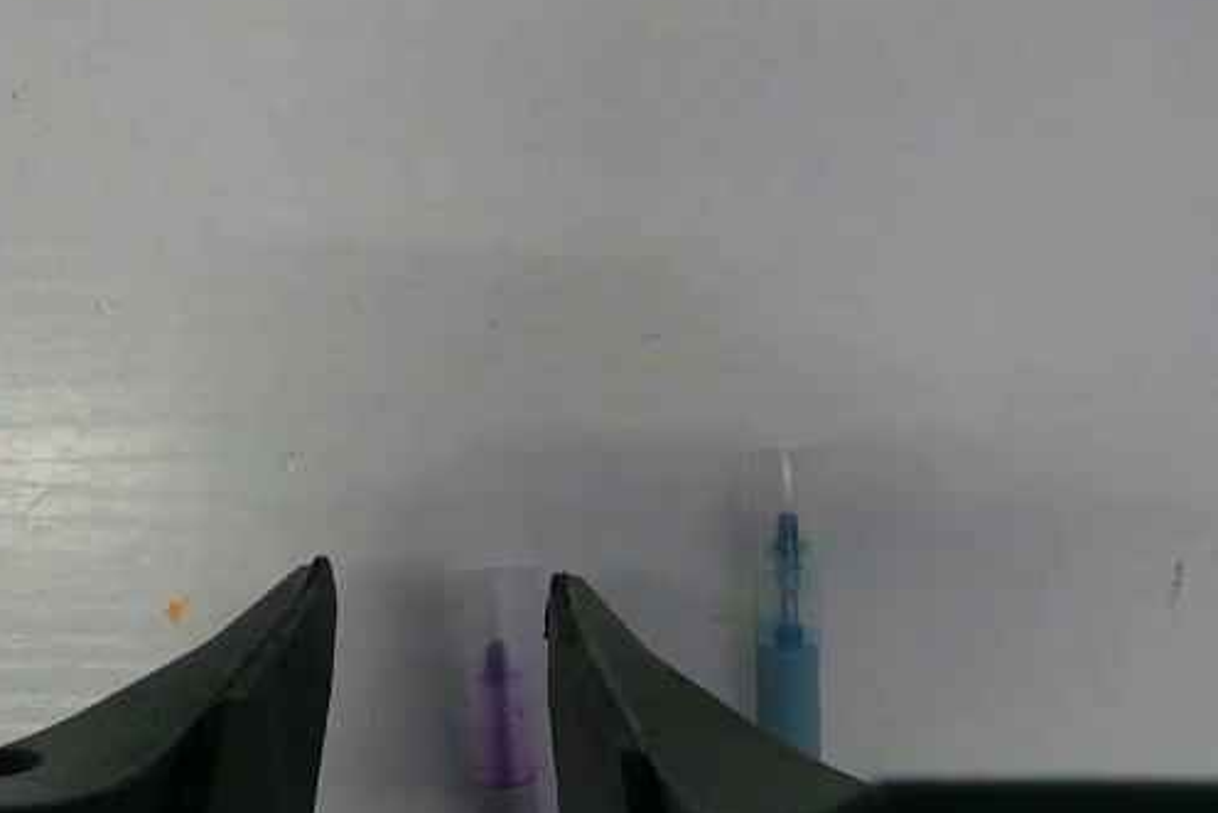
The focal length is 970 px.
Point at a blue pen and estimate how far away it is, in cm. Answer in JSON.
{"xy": [787, 583], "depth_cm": 19.1}
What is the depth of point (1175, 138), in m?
0.216
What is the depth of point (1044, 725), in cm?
20.4
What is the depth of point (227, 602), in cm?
17.3
